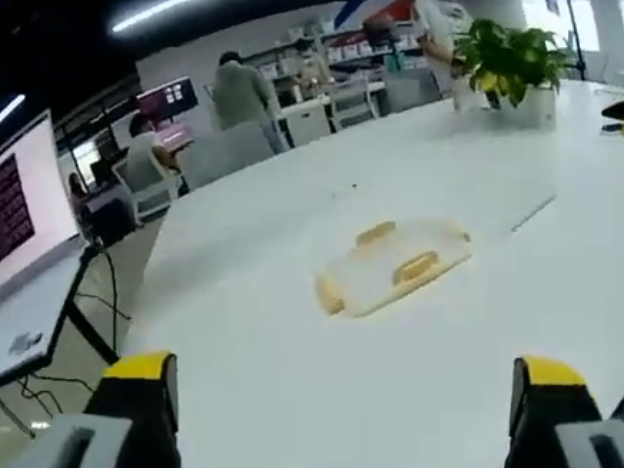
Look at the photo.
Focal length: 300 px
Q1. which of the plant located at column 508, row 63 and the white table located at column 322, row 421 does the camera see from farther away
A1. the plant

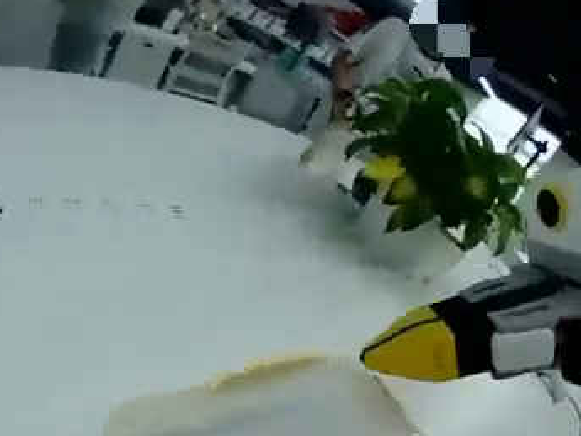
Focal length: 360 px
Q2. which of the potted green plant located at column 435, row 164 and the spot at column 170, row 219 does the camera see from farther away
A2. the potted green plant located at column 435, row 164

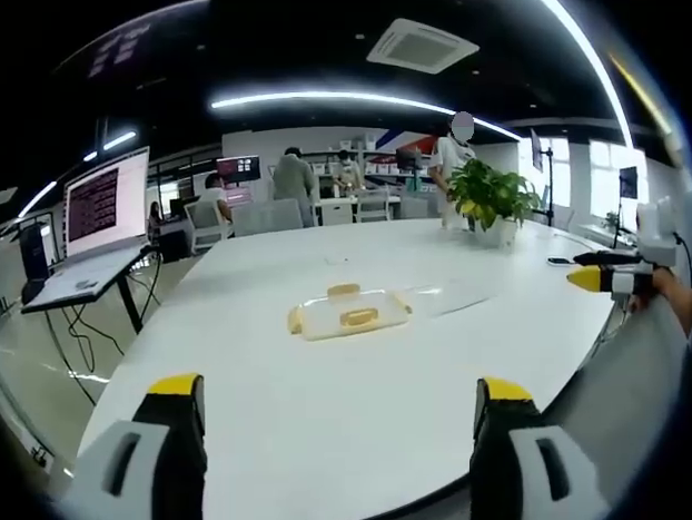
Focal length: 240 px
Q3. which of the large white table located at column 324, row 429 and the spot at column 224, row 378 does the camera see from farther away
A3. the spot at column 224, row 378

